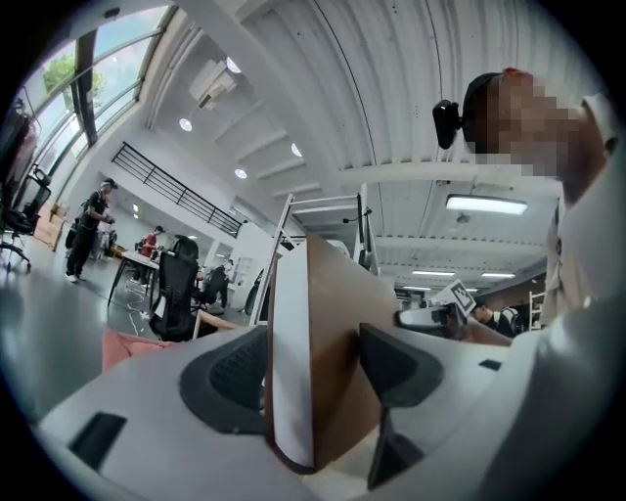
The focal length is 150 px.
Seen from the camera, which is farther off, the point at column 381, row 161 or the point at column 246, row 256?
Options: the point at column 381, row 161 | the point at column 246, row 256
the point at column 246, row 256
Seen from the camera, which is farther off, the point at column 231, row 181 or the point at column 186, row 173?
Options: the point at column 186, row 173 | the point at column 231, row 181
the point at column 231, row 181
Seen from the camera, which is farther off, the point at column 270, row 270 or the point at column 202, row 178?
Options: the point at column 270, row 270 | the point at column 202, row 178
the point at column 202, row 178
What depth would a depth sensor at the camera report for the point at column 394, row 208?
Options: 226 cm | 379 cm
226 cm
Please estimate how far the point at column 186, row 173 lies from the point at column 381, row 161.
Options: 666 cm | 995 cm
666 cm
Straight-line distance, the point at column 246, row 256 to the point at column 202, row 178?
Options: 711 cm | 383 cm
383 cm
